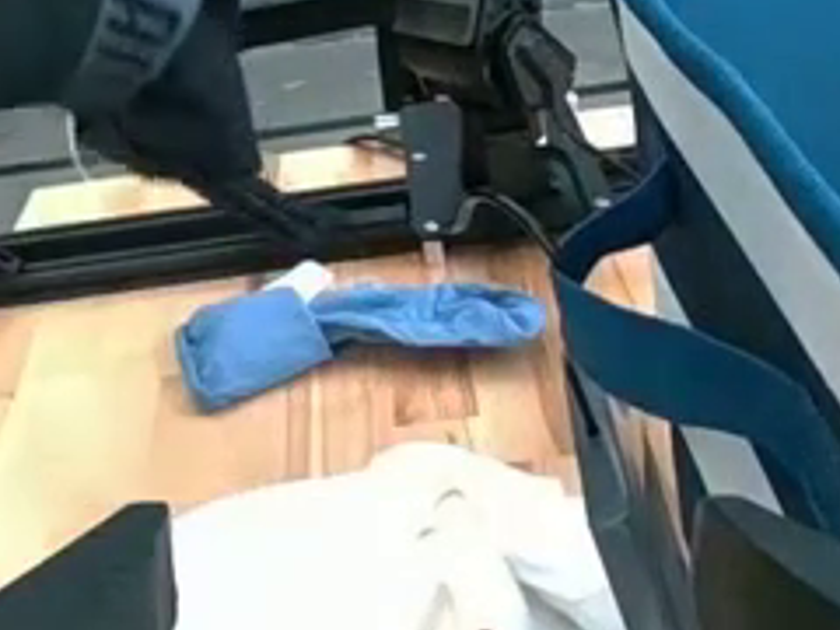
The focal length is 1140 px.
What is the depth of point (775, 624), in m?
0.088
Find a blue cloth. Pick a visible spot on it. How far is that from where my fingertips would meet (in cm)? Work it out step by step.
Where the fingertips would meet: at (454, 542), depth ~ 10.9 cm
Blue cloth: at (264, 334), depth ~ 67.1 cm
Forward = object depth - fingertip depth = 67.1 - 10.9 = 56.2 cm
Right of the fingertips ~ -5.8 cm
Down from the fingertips ~ -2.7 cm
Distance = sqrt(forward**2 + right**2 + down**2) = sqrt(56.2**2 + (-5.8)**2 + (-2.7)**2) = 56.6 cm
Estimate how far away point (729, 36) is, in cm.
36.9
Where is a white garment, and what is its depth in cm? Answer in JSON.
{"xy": [348, 575], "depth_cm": 45.3}
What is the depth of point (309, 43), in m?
1.234
